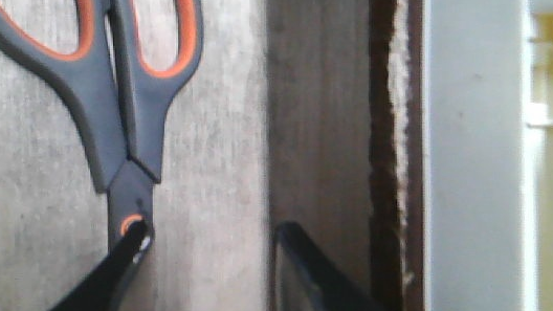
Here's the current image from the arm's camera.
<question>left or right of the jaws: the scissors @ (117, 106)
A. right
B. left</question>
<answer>B.</answer>
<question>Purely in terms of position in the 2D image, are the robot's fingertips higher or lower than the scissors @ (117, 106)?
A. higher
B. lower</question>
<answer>B.</answer>
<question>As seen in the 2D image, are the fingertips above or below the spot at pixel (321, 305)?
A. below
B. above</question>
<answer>B.</answer>
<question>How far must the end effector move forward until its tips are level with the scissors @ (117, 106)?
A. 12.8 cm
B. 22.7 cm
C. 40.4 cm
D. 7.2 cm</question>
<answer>D.</answer>
